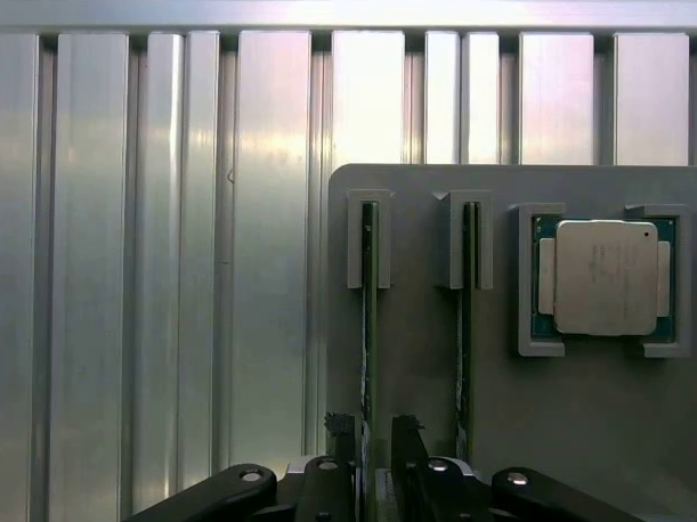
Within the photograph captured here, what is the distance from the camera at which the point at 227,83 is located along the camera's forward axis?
195mm

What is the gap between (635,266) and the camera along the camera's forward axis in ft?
0.540

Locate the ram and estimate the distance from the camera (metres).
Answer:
[369, 325], 0.162 metres

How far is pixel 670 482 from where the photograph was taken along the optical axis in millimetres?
177

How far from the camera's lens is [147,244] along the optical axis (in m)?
0.192

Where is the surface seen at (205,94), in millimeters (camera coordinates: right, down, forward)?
(-61, -72, 193)

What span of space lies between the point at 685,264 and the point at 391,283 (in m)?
0.110

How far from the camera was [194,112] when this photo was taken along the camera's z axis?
193 millimetres

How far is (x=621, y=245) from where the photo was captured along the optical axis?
165 mm

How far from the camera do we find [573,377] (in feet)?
0.582

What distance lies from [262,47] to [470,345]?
15.0 centimetres

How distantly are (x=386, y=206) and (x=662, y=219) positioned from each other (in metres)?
0.107

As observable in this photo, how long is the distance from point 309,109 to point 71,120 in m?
0.104

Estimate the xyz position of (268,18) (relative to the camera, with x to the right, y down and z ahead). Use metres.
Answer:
(-0.034, -0.104, 0.192)

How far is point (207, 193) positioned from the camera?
192mm
